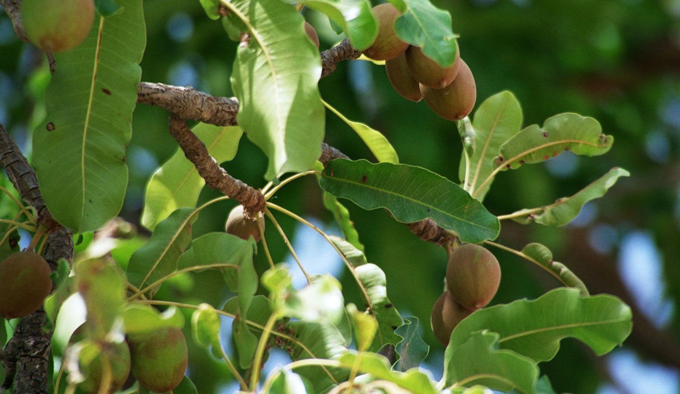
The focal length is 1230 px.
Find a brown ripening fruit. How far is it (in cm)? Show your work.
Position in the image: (472, 275)
Endpoints: (469, 243), (476, 308)
Size in the image = √((476 - 469)² + (308 - 243)²) = 65 px
Actual size ≈ 4.5 cm
Depth = focal length · actual size / size in the image = 1230 · 4.5 / 65 = 85.2 cm
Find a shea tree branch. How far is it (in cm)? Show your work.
Position in the image: (213, 167)
Endpoints: (170, 124), (261, 211)
Size in the image = √((261 - 170)² + (211 - 124)²) = 126 px
Actual size ≈ 8.4 cm
Depth = focal length · actual size / size in the image = 1230 · 8.4 / 126 = 82.0 cm
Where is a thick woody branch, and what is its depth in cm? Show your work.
Position in the image: (215, 103)
Endpoints: (138, 100), (359, 54)
Size in the image = √((359 - 138)² + (100 - 54)²) = 226 px
Actual size ≈ 14.8 cm
Depth = focal length · actual size / size in the image = 1230 · 14.8 / 226 = 80.5 cm
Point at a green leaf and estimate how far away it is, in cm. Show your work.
Position in the image: (551, 324)
Endpoints: (454, 329), (631, 317)
Size in the image = √((631 - 454)² + (329 - 317)²) = 177 px
Actual size ≈ 11.0 cm
Depth = focal length · actual size / size in the image = 1230 · 11.0 / 177 = 76.4 cm
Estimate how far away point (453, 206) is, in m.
0.84
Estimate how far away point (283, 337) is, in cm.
80.5
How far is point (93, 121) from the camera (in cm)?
77.0
